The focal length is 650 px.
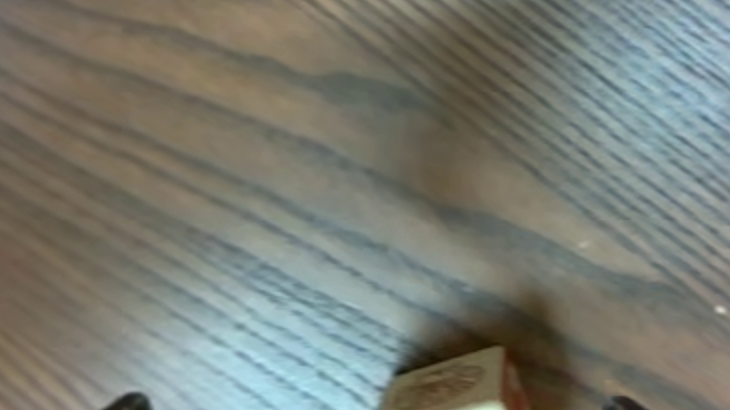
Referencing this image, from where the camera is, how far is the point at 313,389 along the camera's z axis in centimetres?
16.7

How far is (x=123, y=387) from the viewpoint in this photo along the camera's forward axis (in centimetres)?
17.9

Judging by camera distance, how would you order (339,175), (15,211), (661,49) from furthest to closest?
(15,211) > (339,175) > (661,49)

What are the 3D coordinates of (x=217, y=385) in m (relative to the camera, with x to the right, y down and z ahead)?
(-0.039, 0.048, 0.173)

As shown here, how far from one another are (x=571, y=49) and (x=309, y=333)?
0.303 feet

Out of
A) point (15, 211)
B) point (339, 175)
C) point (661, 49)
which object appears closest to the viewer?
point (661, 49)

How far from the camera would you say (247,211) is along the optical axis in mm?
164

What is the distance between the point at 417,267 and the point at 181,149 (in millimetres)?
67

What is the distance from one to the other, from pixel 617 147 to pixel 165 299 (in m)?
0.119

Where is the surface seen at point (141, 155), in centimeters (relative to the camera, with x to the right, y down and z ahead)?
(-5.8, -1.3, 16.8)

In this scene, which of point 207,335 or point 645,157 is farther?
point 207,335

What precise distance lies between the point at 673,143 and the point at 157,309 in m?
0.133

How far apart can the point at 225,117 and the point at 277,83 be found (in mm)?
16

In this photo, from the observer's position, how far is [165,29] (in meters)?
0.161

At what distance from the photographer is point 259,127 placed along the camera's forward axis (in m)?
0.160

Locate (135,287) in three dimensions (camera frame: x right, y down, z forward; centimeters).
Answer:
(-6.1, 2.2, 17.4)

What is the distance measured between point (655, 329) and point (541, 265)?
0.095ft

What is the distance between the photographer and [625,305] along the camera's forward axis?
147mm

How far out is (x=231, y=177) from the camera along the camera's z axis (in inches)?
6.42

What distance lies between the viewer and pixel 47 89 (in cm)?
17.1

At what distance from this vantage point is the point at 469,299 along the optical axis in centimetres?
15.5

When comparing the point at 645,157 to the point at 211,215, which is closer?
the point at 645,157

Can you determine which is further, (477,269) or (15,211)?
(15,211)
